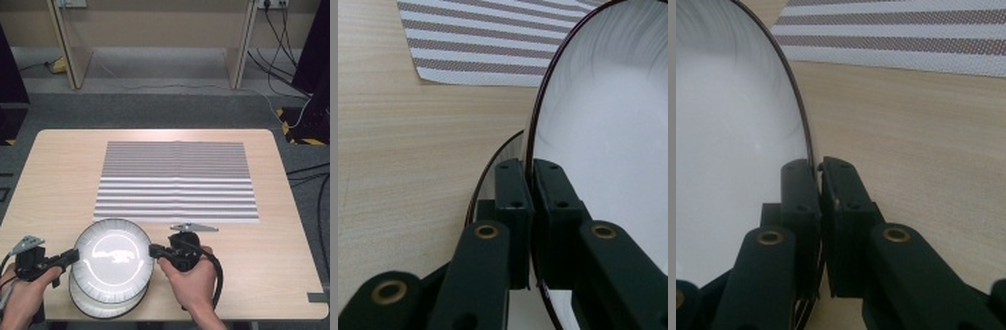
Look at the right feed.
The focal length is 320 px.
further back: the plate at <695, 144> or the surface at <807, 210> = the plate at <695, 144>
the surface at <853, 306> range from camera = 6 in
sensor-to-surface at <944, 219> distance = 7 in
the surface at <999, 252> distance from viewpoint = 6 in
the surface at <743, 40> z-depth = 6 in
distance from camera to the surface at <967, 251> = 6 in
